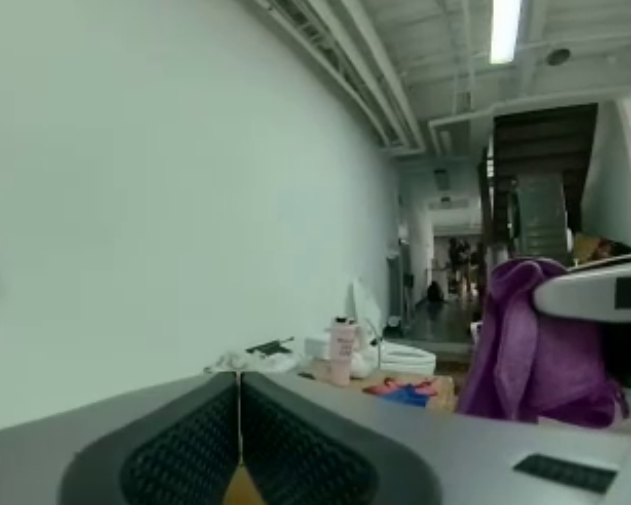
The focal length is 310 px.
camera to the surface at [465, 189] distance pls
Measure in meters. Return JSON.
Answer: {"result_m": 4.5}
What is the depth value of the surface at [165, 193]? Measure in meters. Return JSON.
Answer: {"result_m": 0.9}
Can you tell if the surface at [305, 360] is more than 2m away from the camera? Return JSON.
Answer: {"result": false}
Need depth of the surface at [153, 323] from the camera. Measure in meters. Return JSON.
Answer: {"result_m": 0.9}
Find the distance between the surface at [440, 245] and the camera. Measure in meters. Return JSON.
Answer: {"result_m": 4.6}
